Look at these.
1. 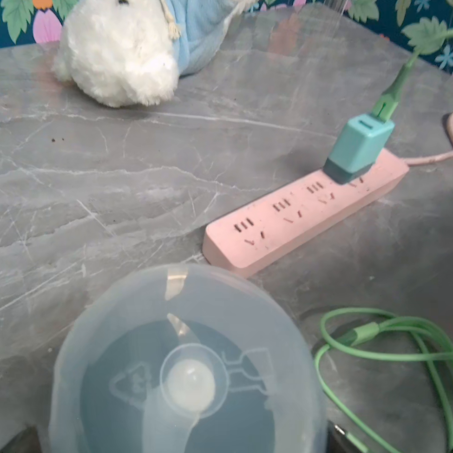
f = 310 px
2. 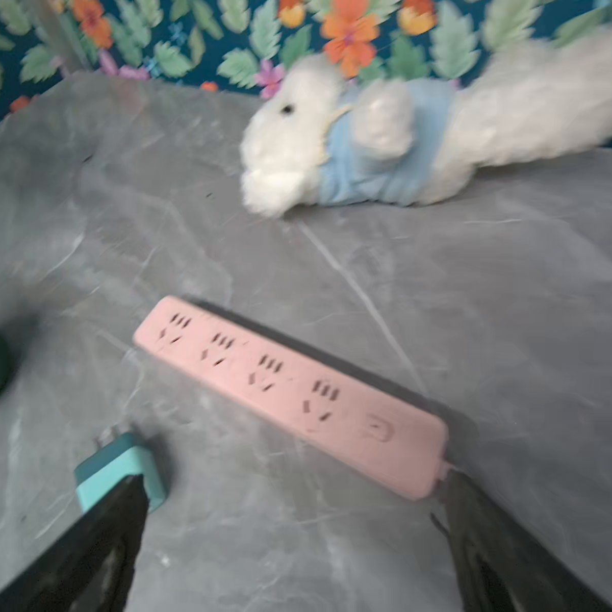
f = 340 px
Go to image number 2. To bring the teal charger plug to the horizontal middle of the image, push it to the right.
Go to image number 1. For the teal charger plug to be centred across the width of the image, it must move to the left.
